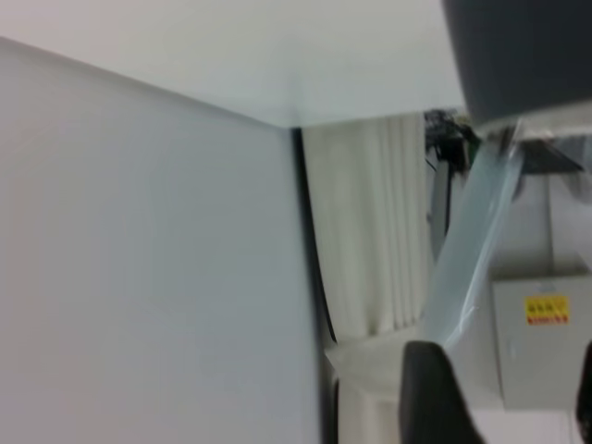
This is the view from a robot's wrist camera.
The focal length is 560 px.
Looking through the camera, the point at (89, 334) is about 36.5 centimeters away.
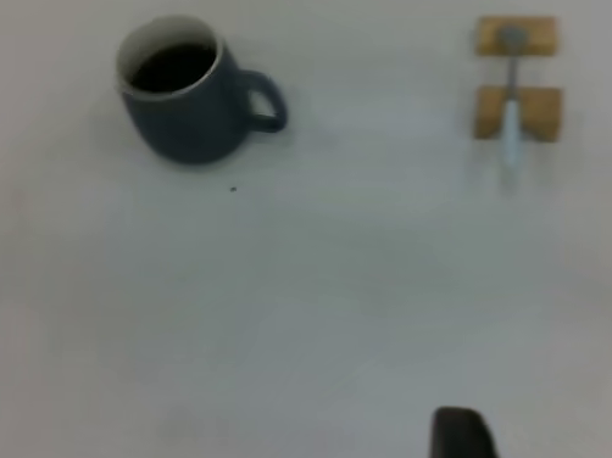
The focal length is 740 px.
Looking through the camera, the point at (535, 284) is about 49.9 centimeters away.
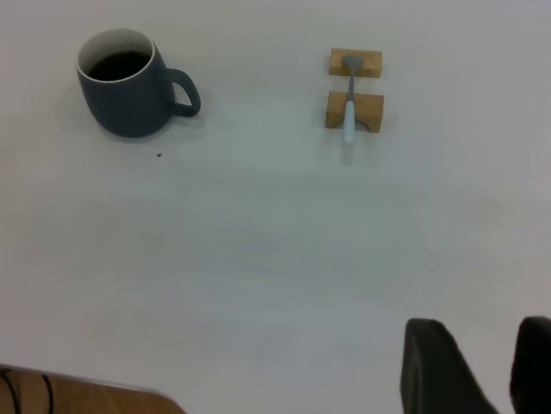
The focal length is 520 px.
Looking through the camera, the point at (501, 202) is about 53.3 centimeters away.
